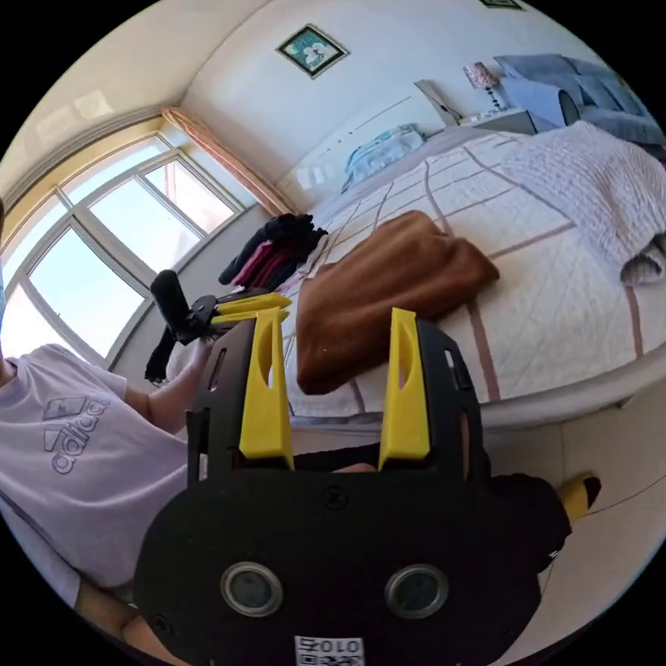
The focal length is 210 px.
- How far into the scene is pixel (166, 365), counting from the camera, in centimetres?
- It's about 74.7 cm away.
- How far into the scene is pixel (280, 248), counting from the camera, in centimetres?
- It's about 58.1 cm away.
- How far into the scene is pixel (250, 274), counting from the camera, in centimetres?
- It's about 66.3 cm away.
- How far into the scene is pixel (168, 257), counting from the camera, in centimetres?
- It's about 136.0 cm away.
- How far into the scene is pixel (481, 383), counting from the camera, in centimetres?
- It's about 14.7 cm away.
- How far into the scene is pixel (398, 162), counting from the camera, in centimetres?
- It's about 101.6 cm away.
